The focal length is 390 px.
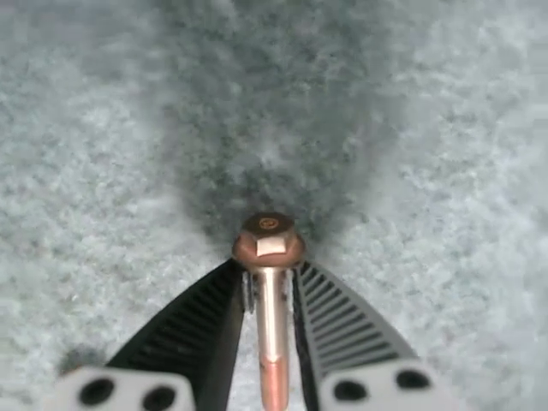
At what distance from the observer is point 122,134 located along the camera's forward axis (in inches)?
3.78

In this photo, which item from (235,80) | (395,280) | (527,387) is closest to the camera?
(235,80)

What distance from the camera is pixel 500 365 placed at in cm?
13.1

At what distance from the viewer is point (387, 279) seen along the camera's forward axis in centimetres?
11.5

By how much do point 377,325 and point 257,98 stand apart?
0.201 ft

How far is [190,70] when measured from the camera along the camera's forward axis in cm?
9.1

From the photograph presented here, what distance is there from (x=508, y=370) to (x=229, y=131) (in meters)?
0.124

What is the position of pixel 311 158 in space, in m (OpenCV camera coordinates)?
(0.010, -0.012, 0.101)

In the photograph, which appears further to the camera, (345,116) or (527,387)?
(527,387)

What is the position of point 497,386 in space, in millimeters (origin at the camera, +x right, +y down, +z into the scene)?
(78, 63, 135)

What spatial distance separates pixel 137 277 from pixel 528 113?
0.115 m

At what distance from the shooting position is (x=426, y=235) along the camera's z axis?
0.110m

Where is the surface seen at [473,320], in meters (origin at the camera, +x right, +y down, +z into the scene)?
(0.063, 0.037, 0.124)

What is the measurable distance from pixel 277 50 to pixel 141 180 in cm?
4.7

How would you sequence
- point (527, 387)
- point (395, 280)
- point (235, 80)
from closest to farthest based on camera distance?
point (235, 80)
point (395, 280)
point (527, 387)

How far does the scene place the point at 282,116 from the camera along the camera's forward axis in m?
0.096

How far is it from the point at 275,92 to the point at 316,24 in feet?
0.058

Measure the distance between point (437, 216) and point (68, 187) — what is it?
99mm

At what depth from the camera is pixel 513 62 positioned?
95 millimetres

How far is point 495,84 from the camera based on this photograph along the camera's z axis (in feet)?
0.316

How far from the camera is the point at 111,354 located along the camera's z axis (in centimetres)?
12.1

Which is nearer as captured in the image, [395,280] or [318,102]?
[318,102]

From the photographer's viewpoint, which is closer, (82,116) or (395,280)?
(82,116)
